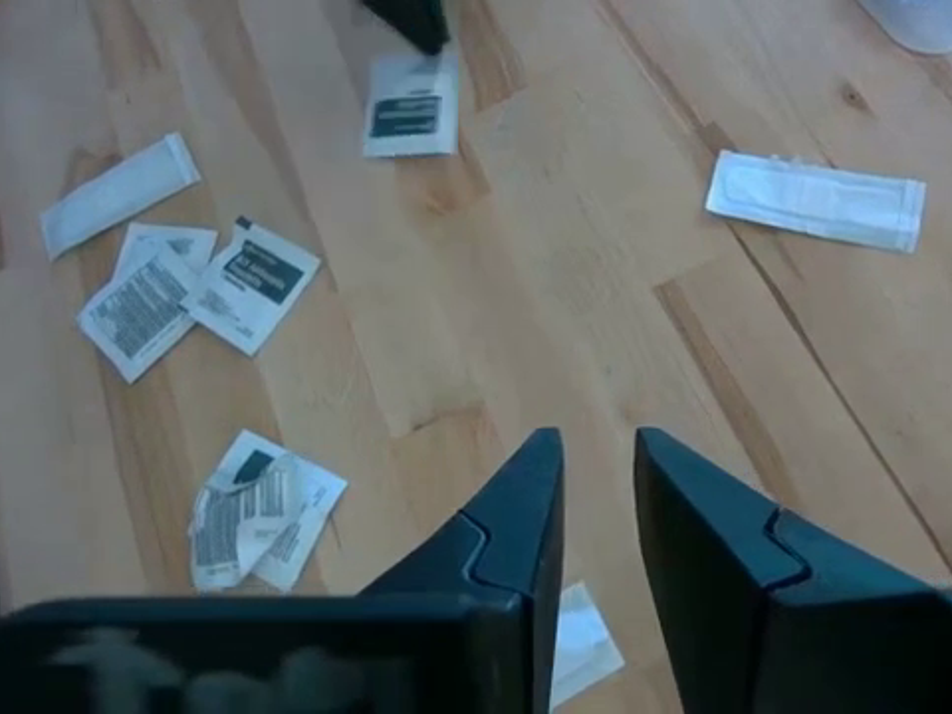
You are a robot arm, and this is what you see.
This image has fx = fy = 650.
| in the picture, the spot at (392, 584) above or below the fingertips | below |
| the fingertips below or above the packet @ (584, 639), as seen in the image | above |
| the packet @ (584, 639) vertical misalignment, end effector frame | 13.0 cm down |
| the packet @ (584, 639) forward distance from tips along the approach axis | 9.2 cm |
